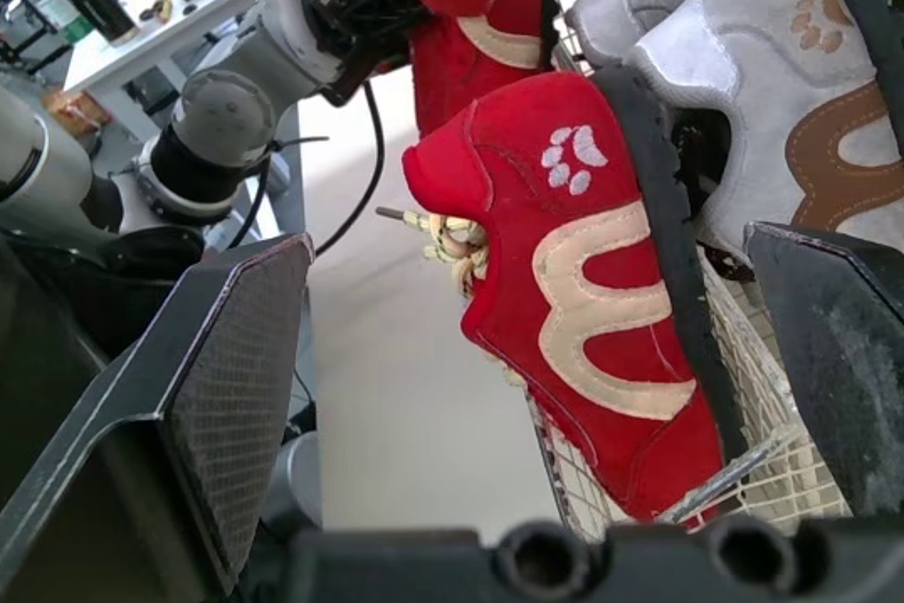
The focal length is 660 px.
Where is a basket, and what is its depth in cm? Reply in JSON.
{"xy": [782, 484], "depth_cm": 20.7}
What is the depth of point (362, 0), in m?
0.285
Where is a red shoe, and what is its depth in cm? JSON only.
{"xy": [558, 162], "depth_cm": 17.7}
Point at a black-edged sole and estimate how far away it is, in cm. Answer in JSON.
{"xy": [637, 111], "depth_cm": 17.6}
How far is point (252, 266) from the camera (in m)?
0.082
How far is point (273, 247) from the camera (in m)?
0.092
